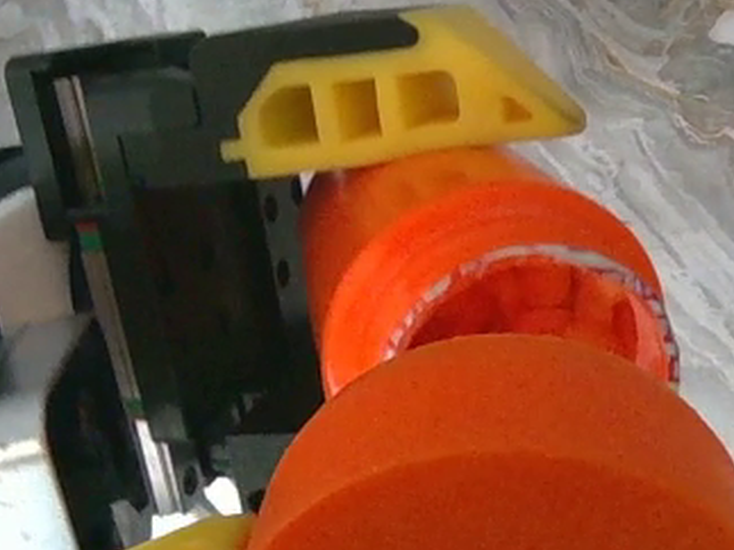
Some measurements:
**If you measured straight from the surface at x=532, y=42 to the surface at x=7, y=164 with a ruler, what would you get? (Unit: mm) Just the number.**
222

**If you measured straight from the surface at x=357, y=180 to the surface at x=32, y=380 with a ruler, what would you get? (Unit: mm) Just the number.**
65

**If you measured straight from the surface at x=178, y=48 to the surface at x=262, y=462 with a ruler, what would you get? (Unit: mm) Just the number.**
83

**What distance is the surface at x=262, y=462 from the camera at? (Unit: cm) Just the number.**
18.3

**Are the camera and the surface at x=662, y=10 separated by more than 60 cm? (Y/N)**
N.

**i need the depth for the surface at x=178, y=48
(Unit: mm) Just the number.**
178

